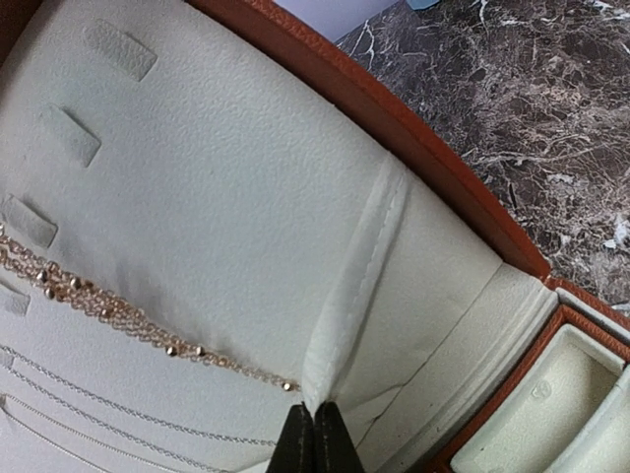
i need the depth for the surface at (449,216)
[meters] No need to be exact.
0.09 m.
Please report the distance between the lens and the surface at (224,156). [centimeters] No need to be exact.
8 cm.
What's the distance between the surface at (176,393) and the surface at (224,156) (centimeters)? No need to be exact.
7 cm.
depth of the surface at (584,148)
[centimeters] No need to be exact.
14 cm.
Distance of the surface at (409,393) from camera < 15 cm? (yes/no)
Yes.
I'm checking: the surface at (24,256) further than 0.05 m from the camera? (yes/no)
Yes.
